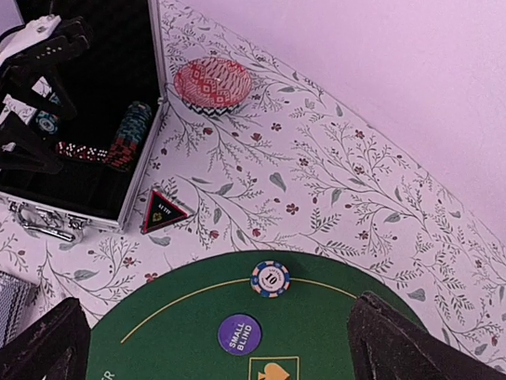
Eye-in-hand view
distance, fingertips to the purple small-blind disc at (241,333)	10.2 in
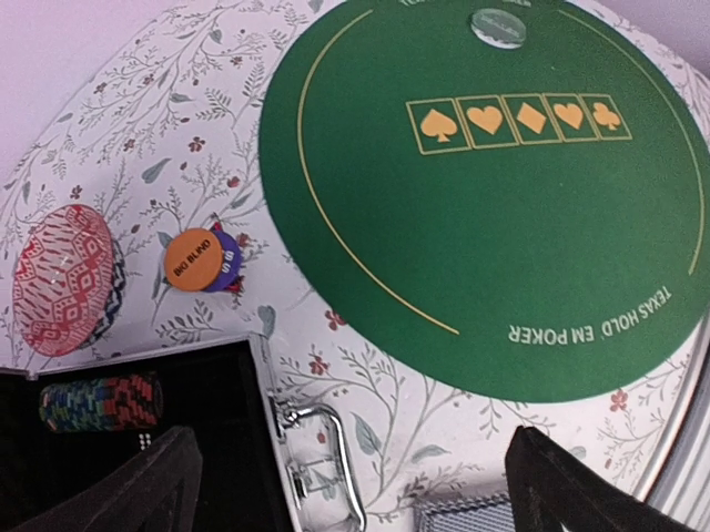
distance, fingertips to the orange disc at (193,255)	8.3 in
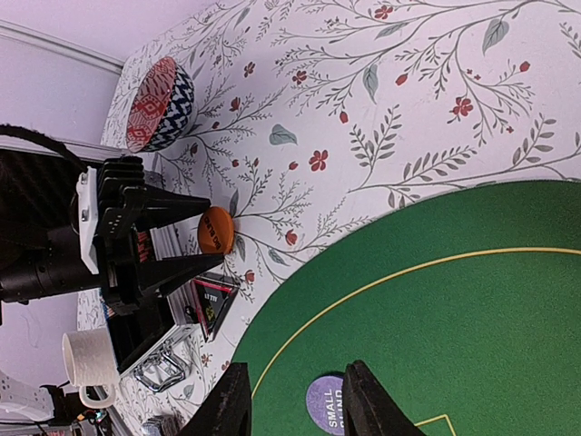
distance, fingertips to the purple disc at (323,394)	4.7 in
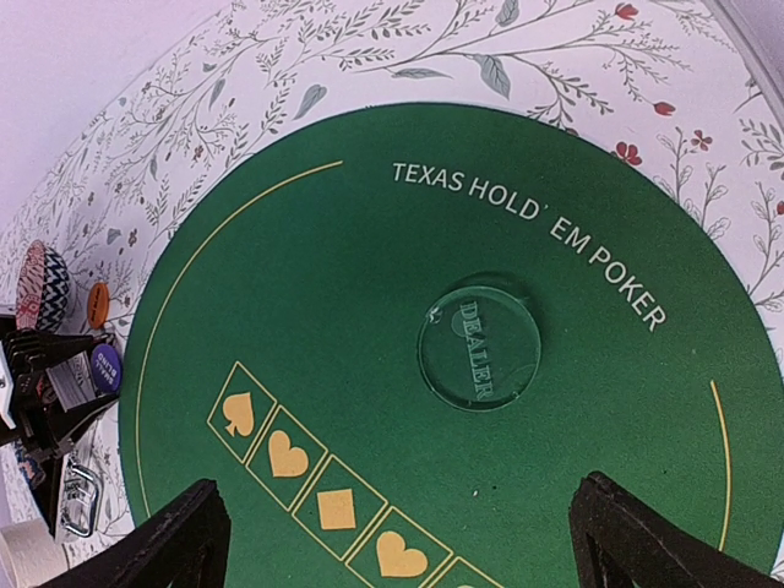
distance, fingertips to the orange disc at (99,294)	15.6 in
